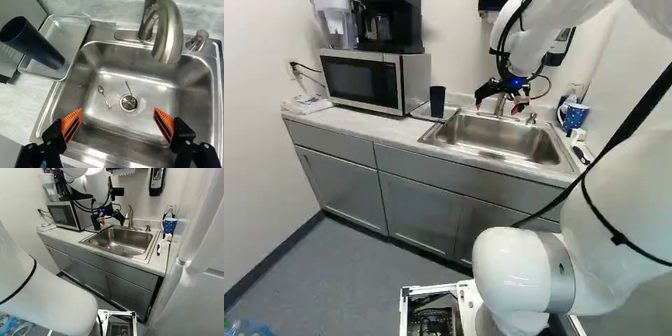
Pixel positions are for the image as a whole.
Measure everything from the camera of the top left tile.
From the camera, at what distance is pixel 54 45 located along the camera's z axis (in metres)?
0.44

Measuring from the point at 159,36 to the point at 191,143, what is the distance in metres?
0.16

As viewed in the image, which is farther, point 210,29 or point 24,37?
point 210,29

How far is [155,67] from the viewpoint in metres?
0.45

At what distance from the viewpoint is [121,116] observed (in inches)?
19.66

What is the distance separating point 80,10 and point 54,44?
7.88 inches

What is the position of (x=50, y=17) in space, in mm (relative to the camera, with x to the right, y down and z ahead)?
(-303, -330, 478)

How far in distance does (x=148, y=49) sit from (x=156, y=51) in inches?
9.37

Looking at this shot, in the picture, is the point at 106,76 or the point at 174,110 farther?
the point at 106,76

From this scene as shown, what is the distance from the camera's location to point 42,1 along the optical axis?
1.467 ft

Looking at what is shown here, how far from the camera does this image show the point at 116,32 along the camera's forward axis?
41.6 cm

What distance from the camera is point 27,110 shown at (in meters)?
0.35

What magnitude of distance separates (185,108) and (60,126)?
0.49 m

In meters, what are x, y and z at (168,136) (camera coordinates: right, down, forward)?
(0.081, 0.076, 0.119)

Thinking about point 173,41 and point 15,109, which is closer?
point 173,41

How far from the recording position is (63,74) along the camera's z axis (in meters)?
0.38

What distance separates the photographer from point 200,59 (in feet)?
1.08
